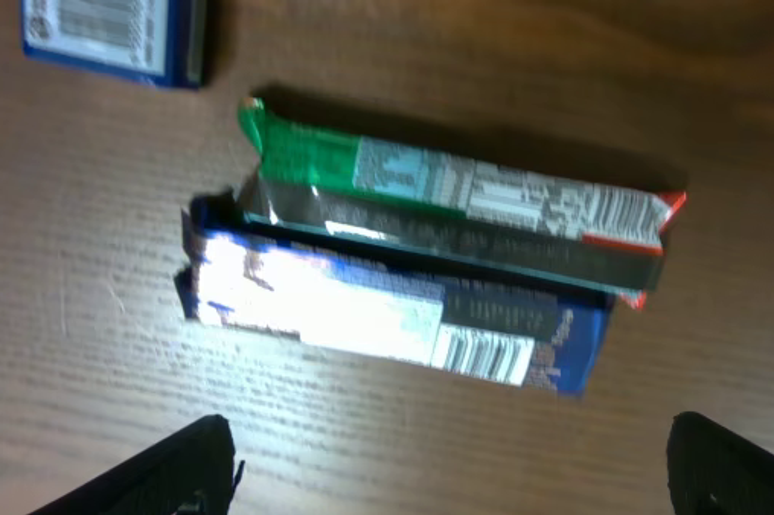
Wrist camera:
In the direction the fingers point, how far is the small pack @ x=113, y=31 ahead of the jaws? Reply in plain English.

The forward distance from the fingertips along the tool axis to the small pack @ x=113, y=31 is 2.6 in.

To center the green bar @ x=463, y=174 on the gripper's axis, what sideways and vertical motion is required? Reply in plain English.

To center the green bar @ x=463, y=174 on the tool axis, the gripper moves 0.2 in to the right and 1.5 in up.

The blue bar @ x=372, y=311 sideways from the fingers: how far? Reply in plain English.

The sideways correction needed to align the end effector with the blue bar @ x=372, y=311 is 0.8 in to the left.

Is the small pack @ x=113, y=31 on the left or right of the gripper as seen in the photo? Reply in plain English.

To grasp the small pack @ x=113, y=31, the jaws have to slide left.

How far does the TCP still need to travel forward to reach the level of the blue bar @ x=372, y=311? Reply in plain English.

In the gripper's forward direction, the gap from the tips to the blue bar @ x=372, y=311 measures 2.3 in.

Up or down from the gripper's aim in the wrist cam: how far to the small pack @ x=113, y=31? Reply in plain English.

The gripper's vertical error to the small pack @ x=113, y=31, expressed in its own frame, is 3.0 in up.

